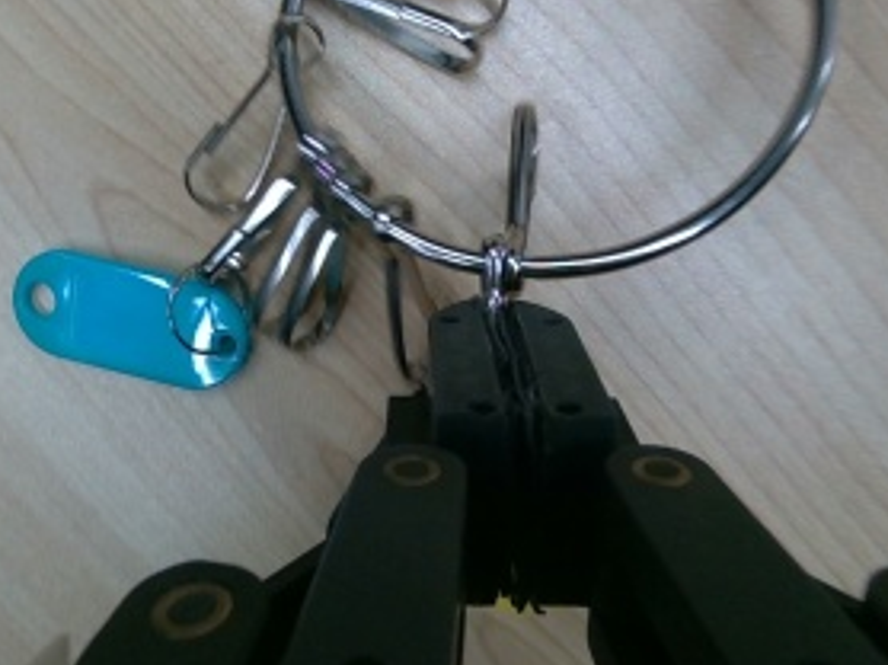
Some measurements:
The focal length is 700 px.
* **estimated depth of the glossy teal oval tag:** 5.1 inches
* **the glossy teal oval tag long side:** 1.8 inches
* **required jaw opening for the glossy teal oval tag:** 0.8 inches
